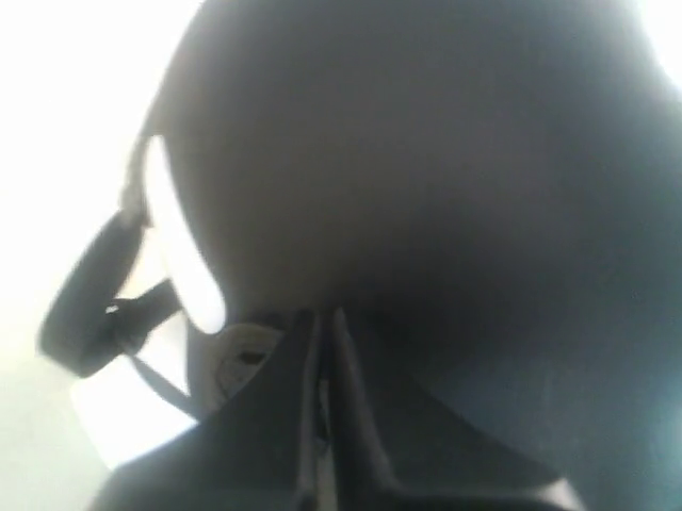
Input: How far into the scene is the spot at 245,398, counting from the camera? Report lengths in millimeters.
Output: 78 millimeters
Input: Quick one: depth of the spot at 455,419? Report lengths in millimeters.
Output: 74 millimeters
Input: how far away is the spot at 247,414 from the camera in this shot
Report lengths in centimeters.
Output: 7.3 centimeters
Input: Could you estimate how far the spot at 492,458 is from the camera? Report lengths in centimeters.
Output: 6.2 centimeters
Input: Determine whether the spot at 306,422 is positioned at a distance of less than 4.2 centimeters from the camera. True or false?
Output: false
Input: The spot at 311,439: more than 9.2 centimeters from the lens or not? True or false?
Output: false
